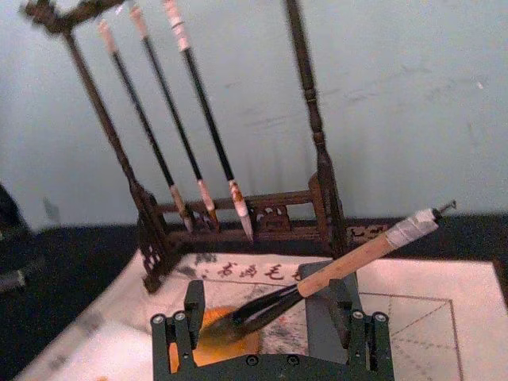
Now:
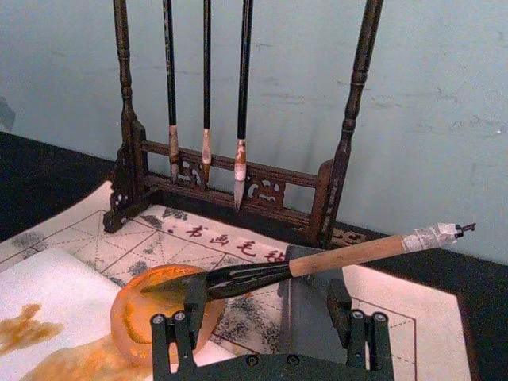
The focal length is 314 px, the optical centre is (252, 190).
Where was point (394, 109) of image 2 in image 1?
[369, 98]
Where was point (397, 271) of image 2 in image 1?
[427, 254]
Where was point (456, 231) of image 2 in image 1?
[433, 216]
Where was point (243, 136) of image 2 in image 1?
[232, 177]
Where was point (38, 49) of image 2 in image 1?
[57, 150]
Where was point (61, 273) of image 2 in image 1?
[118, 343]
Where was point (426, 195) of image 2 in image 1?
[434, 168]
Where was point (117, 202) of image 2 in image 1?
[151, 264]
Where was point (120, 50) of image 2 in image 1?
[110, 137]
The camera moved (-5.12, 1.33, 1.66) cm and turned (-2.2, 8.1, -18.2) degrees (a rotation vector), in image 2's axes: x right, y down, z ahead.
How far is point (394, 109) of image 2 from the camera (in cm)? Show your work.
Same point in image 1: (369, 98)
Lens distortion: small
Corrected for the turn = (369, 98) rotated by (2.2, -8.1, 18.2) degrees = (346, 123)
Disparity in x = 346 - 394 = -48 px
Pixels from centre = 346 - 252 = 94 px
Depth = (focal length * move right - pixels from centre * move ahead) / disparity = (314 * (-5.12) - 94 * 1.66) / (-48) = (-1607.68 - 156.04) / (-48) = -1763.72 / (-48) = 36.7 cm
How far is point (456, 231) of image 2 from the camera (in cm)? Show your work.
Same point in image 1: (433, 216)
Lens distortion: small
Corrected for the turn = (433, 216) rotated by (2.2, -8.1, 18.2) degrees = (364, 247)
Disparity in x = 364 - 456 = -92 px
Pixels from centre = 364 - 252 = 112 px
Depth = (focal length * move right - pixels from centre * move ahead) / disparity = (314 * (-5.12) - 112 * 1.66) / (-92) = (-1607.68 - 185.92) / (-92) = -1793.6 / (-92) = 19.5 cm
